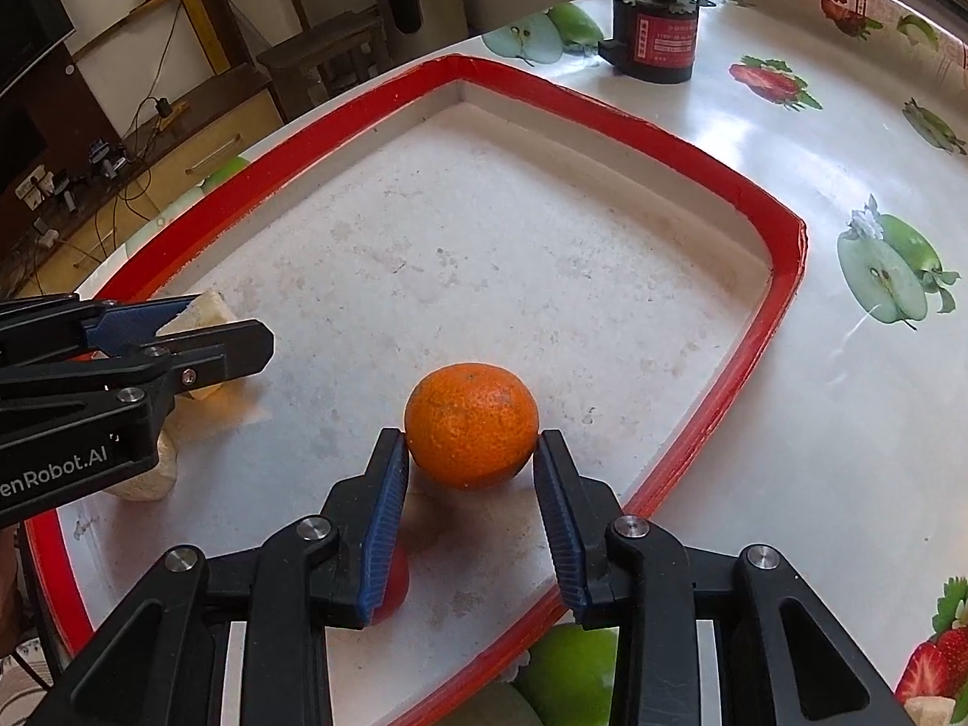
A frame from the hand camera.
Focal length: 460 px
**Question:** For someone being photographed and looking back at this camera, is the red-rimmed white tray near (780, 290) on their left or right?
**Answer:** left

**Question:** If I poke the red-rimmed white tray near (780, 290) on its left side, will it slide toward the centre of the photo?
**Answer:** no

